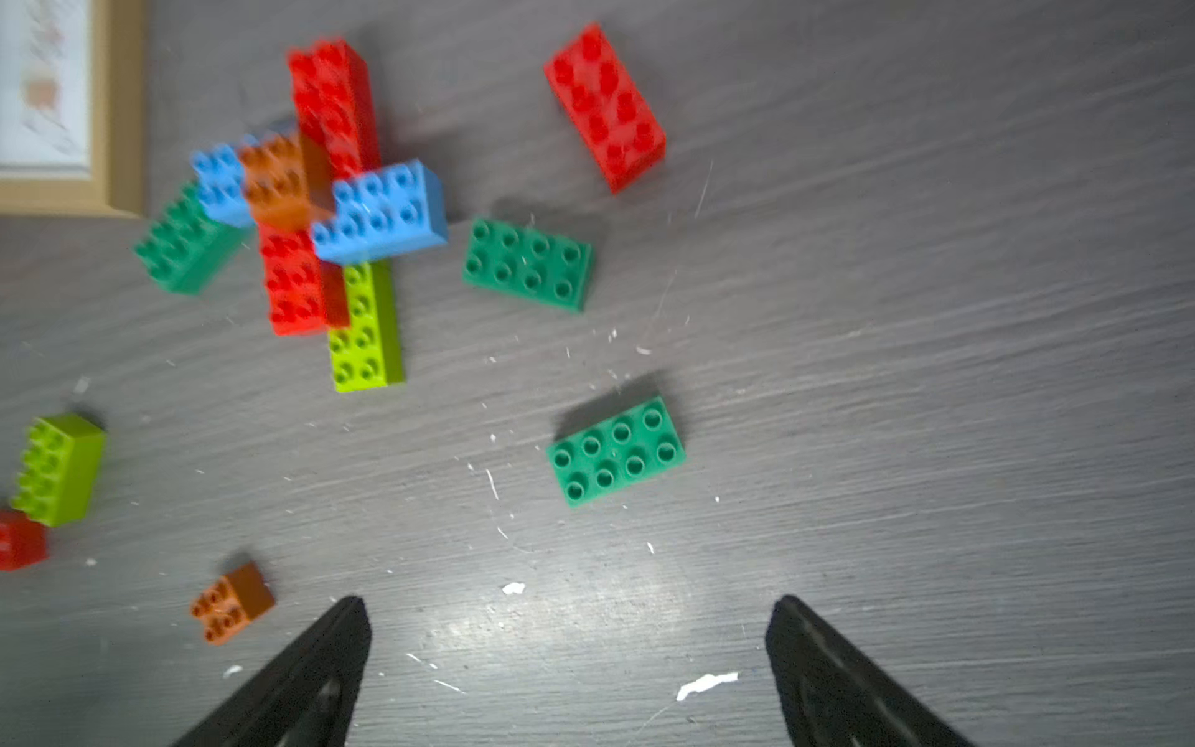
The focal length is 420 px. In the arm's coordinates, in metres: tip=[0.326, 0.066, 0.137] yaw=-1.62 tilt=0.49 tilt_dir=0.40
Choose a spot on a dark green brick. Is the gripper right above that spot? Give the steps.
Dark green brick: pixel (616, 451)
Spot straight below the gripper: (631, 483)
Offset right in the picture ≈ -0.008 m
Offset up in the picture ≈ 0.015 m
Picture right, in the arm's axes = (cos(yaw), sin(yaw)) = (cos(-1.62), sin(-1.62)) = (-0.049, -0.999)
Picture up, in the arm's axes = (-sin(yaw), cos(yaw)) = (0.999, -0.049)
Move = offset right * picture right + offset up * picture up = -0.008 * (-0.049, -0.999) + 0.015 * (0.999, -0.049) = (0.015, 0.007) m
Target = tip + move = (0.326, 0.066) + (0.015, 0.007) = (0.341, 0.073) m
Length of the move = sqrt(0.015^2 + 0.007^2) = 0.017 m
Lined up (within 0.02 m)? 0.017 < 0.02, so yes
